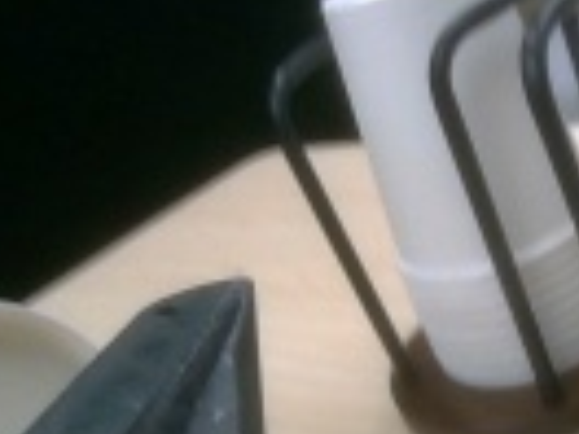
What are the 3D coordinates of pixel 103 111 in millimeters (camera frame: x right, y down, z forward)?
(-285, -164, 1613)

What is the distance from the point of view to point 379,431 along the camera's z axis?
336mm

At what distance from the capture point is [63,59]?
1582 millimetres

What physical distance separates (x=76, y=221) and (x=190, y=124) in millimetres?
252

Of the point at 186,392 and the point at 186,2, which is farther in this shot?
the point at 186,2

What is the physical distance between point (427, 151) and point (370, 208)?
25.5cm

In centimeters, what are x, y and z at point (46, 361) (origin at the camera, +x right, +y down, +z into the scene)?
(-3.8, 2.4, 16.4)

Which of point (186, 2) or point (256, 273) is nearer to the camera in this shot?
point (256, 273)

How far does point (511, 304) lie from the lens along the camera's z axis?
0.904 ft

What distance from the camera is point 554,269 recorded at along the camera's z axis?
0.935 feet

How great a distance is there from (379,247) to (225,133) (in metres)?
1.253

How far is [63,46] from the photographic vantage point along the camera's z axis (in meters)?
1.582

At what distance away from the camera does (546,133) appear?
0.229 m

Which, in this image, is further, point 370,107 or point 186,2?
point 186,2

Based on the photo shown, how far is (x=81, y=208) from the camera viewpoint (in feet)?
5.216

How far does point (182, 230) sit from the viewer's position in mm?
648

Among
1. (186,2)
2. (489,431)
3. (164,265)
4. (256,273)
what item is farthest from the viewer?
(186,2)

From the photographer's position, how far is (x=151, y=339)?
0.089 metres

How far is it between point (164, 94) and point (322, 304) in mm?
1250

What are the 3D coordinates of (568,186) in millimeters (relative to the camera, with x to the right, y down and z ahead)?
(70, -8, 234)

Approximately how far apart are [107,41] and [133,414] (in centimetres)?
159.0

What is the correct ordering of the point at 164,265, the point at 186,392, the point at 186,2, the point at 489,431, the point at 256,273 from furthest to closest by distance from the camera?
1. the point at 186,2
2. the point at 164,265
3. the point at 256,273
4. the point at 489,431
5. the point at 186,392

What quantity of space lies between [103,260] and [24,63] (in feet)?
3.162
